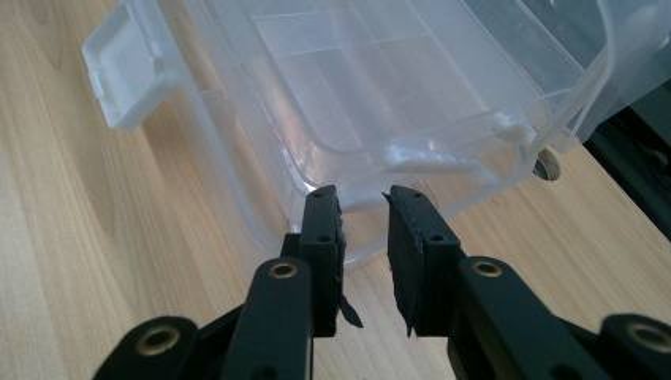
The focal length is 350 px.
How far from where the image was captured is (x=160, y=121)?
26.0 cm

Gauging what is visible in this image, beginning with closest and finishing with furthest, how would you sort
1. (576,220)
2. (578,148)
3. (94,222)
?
(94,222)
(576,220)
(578,148)

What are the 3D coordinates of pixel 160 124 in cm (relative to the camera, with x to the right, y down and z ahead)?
(-13.1, -5.0, 25.8)

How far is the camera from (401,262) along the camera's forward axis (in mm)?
88

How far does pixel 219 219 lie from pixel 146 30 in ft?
0.397

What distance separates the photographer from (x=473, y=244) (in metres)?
0.292

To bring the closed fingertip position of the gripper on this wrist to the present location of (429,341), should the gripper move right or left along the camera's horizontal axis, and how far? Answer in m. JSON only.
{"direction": "right", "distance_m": 0.058}

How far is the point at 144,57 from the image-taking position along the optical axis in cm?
18.2

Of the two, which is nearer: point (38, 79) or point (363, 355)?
point (363, 355)

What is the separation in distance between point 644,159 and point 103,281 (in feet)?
7.045

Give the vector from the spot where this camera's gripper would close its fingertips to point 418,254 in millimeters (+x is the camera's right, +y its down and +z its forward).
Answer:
(10, 8, -36)

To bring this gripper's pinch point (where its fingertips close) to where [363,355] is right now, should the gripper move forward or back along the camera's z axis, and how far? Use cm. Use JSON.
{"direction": "forward", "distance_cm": 11.1}

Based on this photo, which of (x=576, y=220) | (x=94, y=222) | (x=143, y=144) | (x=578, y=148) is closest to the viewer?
(x=94, y=222)

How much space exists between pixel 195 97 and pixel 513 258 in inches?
10.99

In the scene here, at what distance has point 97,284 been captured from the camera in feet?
0.650

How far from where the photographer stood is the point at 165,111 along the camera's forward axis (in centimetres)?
26.5

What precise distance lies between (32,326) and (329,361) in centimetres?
16.4

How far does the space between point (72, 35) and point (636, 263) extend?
55.2cm

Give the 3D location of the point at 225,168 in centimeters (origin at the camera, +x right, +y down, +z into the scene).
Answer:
(-5.0, -1.0, 15.9)

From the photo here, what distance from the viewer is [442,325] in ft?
0.255

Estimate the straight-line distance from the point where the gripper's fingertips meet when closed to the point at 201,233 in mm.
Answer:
154

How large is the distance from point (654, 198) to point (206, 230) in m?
1.945

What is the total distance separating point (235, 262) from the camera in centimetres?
22.8

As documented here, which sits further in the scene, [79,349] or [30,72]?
[30,72]

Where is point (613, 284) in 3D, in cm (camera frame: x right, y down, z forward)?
(26.0, 8.8, 31.8)

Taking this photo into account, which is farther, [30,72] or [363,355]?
[30,72]

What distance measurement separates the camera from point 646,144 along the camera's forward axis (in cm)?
163.4
